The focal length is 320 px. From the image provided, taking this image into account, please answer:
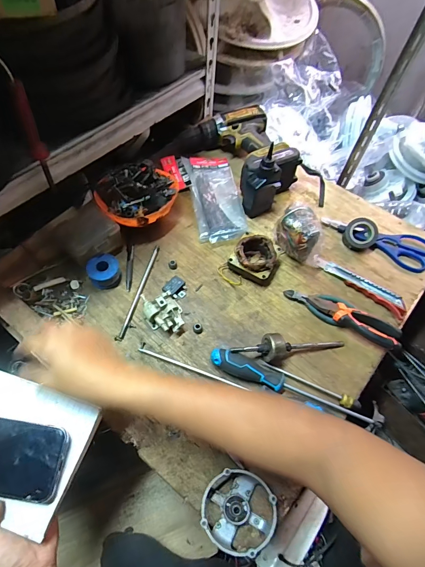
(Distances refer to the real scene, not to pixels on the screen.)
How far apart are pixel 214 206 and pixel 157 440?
0.437 metres

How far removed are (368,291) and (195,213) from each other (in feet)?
1.145

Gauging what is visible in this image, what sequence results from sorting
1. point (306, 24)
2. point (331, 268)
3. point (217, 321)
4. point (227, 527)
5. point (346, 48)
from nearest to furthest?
point (227, 527)
point (217, 321)
point (331, 268)
point (306, 24)
point (346, 48)

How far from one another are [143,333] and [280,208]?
1.220 ft

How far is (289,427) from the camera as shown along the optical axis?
299mm

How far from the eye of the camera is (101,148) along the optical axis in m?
0.651

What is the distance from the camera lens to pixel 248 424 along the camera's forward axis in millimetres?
307

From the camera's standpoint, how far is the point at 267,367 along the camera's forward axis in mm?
488

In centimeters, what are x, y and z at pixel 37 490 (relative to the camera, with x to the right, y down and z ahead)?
(-19.3, 22.8, 31.7)

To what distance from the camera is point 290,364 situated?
50.5 cm

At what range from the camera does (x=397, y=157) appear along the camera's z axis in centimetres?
80.6

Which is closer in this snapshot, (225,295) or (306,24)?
(225,295)

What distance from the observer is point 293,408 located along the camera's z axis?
30.7 centimetres

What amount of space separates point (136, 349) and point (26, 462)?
0.213 m

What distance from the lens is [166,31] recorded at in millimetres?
650

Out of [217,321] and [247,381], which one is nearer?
[247,381]

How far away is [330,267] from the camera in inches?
23.68

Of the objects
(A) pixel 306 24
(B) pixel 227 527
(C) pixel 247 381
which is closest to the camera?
(B) pixel 227 527

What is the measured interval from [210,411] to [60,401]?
20.2 centimetres

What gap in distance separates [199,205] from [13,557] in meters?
0.597

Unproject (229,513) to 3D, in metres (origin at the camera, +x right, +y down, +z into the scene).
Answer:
(0.022, 0.296, 0.380)

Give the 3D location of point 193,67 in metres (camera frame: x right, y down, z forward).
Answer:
(-0.044, -0.455, 0.756)

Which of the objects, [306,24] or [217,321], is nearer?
[217,321]
